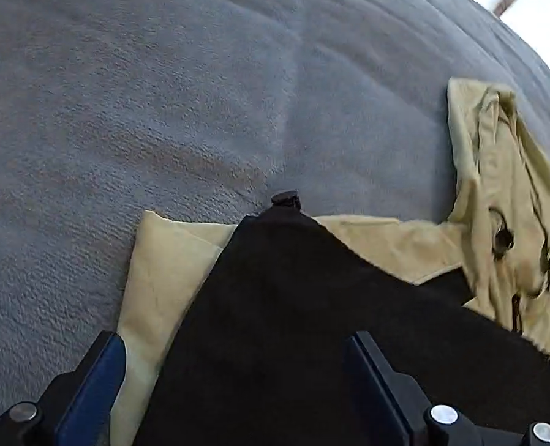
Depth comparison of the spot at <269, 306> and the spot at <452, 286>: the farther is the spot at <452, 286>.
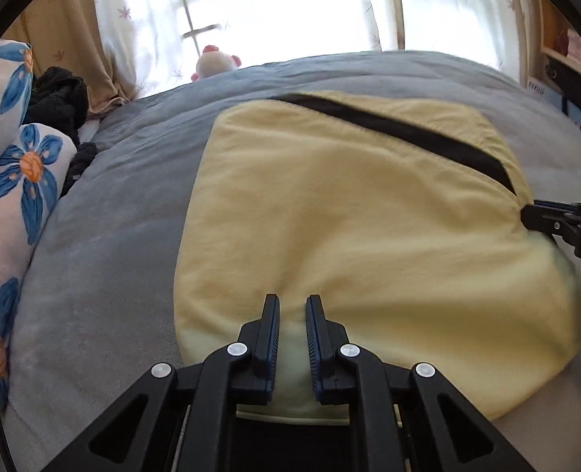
Depth comparison of the spot at <299, 166> and the spot at <323, 431>: the farther is the spot at <299, 166>.
